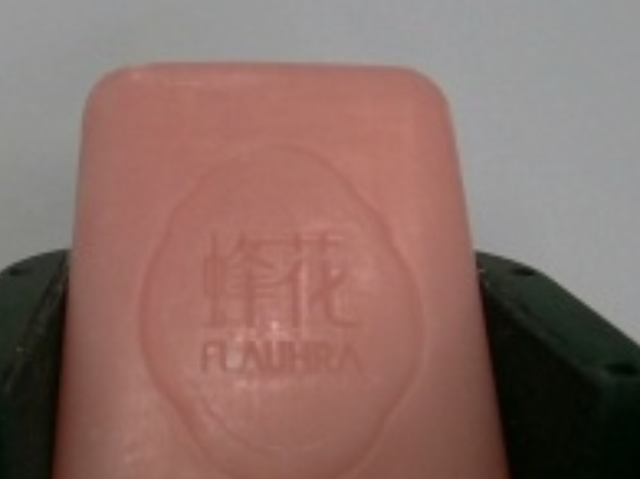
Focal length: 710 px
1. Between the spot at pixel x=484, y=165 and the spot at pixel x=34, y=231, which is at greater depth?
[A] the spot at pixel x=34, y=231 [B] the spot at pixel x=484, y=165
B
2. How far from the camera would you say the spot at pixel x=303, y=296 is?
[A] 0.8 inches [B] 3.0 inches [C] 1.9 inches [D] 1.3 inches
B
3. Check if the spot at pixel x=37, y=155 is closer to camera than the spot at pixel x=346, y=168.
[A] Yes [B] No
B
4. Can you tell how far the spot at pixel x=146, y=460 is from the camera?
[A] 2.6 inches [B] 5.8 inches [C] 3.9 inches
A
